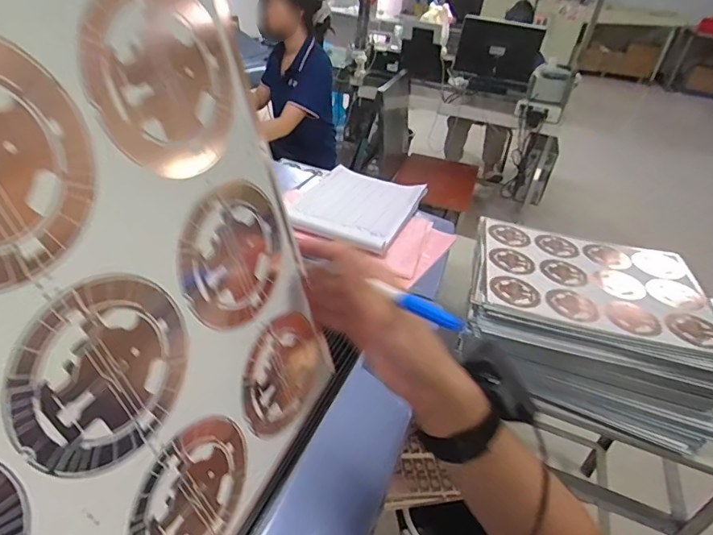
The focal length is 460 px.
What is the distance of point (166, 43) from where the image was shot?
220 mm

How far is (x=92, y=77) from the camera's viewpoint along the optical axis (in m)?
0.19

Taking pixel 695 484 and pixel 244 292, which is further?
pixel 695 484

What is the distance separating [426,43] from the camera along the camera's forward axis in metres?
2.44

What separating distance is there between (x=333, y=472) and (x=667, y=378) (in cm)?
61.0

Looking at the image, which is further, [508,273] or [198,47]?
[508,273]

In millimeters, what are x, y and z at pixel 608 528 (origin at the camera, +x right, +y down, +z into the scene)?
(538, 561, 1020)

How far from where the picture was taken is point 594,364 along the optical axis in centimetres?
81.2

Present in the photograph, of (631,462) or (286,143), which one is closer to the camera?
(631,462)

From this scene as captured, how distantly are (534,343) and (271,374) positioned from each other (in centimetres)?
60.2

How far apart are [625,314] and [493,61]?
84.02 inches

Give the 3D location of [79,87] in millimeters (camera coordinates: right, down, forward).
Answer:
(-116, -75, 185)

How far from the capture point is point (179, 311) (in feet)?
0.80

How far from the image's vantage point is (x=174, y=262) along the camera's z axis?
239mm

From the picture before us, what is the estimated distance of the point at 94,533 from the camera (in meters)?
0.21

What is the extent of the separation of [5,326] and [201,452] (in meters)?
0.14

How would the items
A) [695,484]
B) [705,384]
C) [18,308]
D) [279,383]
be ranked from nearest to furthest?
[18,308] < [279,383] < [705,384] < [695,484]

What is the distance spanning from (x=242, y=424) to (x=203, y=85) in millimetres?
211

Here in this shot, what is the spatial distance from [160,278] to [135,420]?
0.237ft

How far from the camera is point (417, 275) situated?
2.483 ft

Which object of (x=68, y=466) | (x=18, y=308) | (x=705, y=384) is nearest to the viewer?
(x=18, y=308)

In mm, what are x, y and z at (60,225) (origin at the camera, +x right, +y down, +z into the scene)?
(-122, -17, 183)

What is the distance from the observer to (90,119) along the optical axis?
19.1 centimetres
